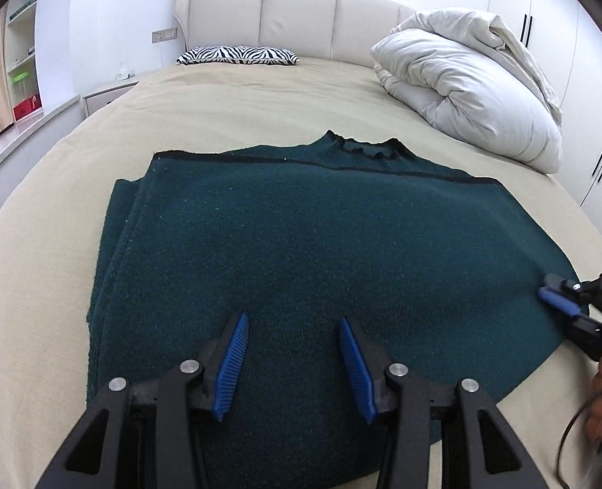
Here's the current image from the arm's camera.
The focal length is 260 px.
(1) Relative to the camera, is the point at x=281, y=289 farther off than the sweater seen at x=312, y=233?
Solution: No.
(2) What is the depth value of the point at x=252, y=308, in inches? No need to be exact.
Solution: Its depth is about 4 inches.
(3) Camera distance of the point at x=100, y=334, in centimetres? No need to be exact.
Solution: Roughly 8 centimetres from the viewpoint.
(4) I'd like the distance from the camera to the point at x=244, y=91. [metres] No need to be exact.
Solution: It's roughly 0.44 metres from the lens.
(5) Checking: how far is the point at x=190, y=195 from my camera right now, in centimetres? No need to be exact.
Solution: Close to 16 centimetres.
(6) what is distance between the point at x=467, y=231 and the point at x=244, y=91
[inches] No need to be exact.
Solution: I get 19 inches.
